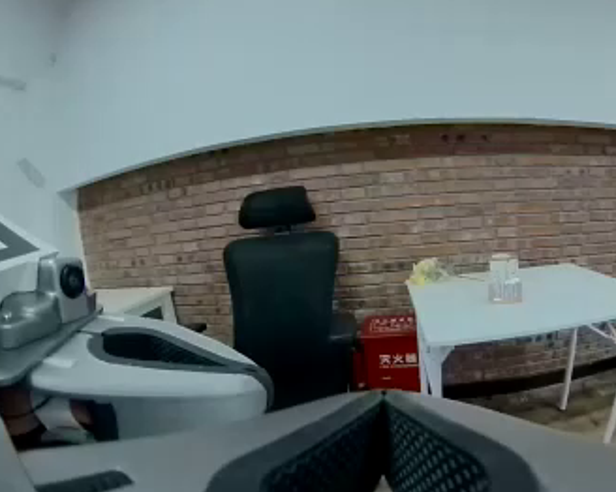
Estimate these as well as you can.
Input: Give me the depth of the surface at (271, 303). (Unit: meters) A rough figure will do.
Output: about 1.21 meters
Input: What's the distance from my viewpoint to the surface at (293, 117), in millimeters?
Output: about 1191 millimeters
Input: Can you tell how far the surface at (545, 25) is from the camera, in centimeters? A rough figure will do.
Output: about 82 centimeters
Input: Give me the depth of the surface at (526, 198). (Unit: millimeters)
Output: about 1059 millimeters
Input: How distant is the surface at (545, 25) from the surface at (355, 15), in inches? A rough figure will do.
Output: about 35 inches
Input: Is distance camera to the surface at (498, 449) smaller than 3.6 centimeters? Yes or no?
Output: no
